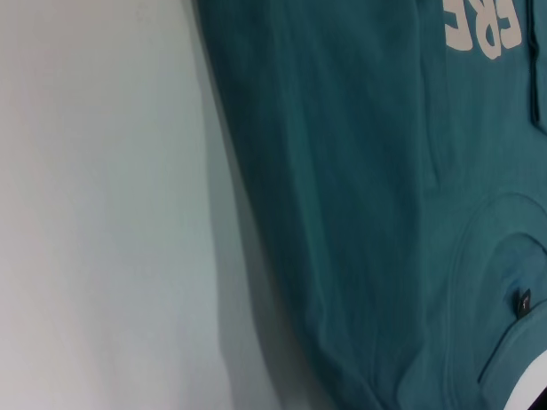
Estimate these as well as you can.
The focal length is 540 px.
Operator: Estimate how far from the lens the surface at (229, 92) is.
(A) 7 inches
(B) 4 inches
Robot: A
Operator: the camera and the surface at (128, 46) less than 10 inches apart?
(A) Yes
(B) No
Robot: A
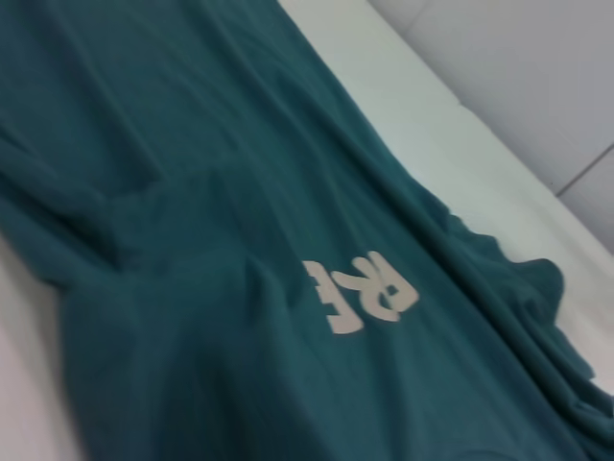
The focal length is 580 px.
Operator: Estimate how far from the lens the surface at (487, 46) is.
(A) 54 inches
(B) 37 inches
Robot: B
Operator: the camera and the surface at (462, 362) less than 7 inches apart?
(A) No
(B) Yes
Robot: A
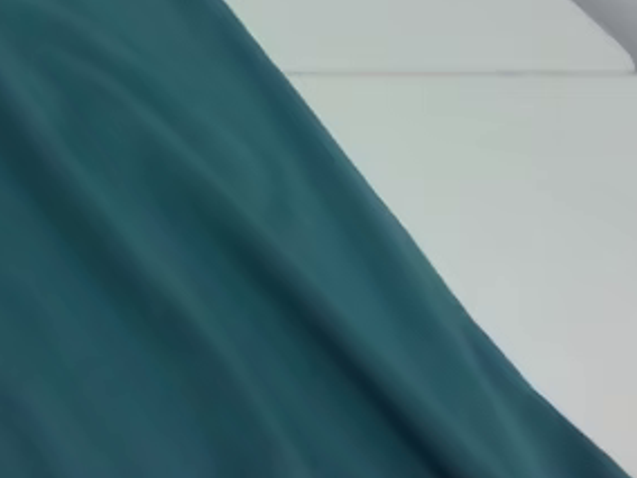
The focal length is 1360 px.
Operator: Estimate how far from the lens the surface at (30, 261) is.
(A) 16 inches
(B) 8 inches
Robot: A
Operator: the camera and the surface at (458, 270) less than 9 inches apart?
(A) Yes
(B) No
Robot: B
